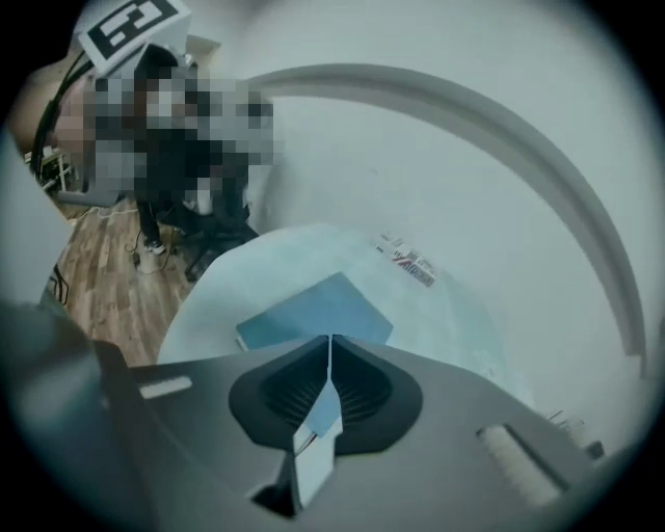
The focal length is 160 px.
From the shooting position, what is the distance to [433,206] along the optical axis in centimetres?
65.0

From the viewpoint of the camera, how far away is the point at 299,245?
1.288ft

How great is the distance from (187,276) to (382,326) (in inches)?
59.71

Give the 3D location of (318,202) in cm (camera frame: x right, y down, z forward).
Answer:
(-9.8, -39.5, 98.2)

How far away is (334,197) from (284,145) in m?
0.619

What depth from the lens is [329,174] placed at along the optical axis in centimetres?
88.7

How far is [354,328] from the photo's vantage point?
23.8 centimetres

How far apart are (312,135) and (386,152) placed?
1.713ft

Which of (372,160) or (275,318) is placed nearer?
(275,318)

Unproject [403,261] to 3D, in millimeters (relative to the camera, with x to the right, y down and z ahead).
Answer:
(241, -5, 513)

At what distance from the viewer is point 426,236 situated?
706 mm

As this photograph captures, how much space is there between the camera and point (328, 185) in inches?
35.95

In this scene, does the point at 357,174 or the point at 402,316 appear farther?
the point at 357,174

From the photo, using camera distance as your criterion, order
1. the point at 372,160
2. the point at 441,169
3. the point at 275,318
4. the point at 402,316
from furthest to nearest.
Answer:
the point at 372,160 → the point at 441,169 → the point at 402,316 → the point at 275,318

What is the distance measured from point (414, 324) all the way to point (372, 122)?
958 millimetres

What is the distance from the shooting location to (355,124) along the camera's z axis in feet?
2.324

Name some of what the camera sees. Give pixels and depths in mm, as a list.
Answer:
- printed red-and-white box [407, 265]: 507 mm

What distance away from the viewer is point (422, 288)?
18.21 inches
